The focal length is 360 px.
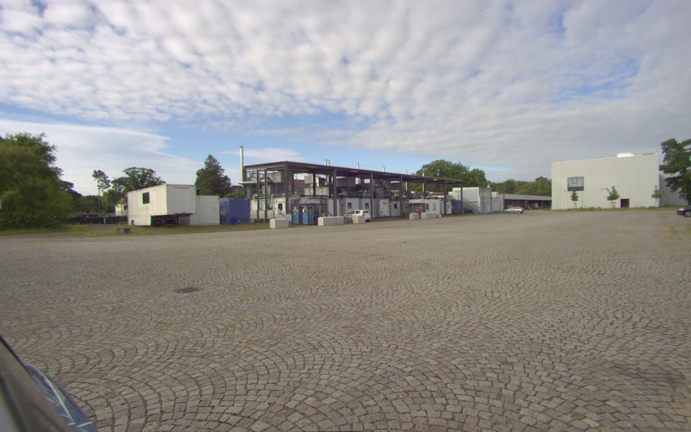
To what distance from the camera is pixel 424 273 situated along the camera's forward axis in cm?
873

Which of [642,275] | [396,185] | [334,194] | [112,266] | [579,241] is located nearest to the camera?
[642,275]

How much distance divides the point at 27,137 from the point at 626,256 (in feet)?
171

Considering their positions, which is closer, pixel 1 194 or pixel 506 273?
pixel 506 273

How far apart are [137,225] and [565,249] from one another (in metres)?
35.0

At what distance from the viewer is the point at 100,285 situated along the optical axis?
29.0 ft

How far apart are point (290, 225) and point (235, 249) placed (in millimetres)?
20134

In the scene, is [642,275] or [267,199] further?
[267,199]

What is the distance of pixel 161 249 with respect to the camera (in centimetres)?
1614

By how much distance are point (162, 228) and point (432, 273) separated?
27.8m

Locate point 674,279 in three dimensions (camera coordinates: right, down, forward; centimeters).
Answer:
(671, 126, 720)

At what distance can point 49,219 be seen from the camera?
34.1 metres

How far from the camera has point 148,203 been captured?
34.8m

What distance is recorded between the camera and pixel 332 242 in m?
16.9

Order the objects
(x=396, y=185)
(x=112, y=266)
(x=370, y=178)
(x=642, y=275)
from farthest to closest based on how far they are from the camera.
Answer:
(x=396, y=185)
(x=370, y=178)
(x=112, y=266)
(x=642, y=275)

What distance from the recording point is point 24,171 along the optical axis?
3376 cm

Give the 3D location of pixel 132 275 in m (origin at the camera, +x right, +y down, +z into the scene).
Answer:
(-5.87, 1.68, 10.13)

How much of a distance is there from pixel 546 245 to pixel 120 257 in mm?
16014

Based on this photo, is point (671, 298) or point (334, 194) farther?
point (334, 194)

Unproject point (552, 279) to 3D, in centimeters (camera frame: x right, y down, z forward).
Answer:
(445, 132, 750)

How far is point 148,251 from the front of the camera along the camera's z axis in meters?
15.5

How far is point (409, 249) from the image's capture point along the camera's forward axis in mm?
13268

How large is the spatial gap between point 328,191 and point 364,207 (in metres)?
5.79
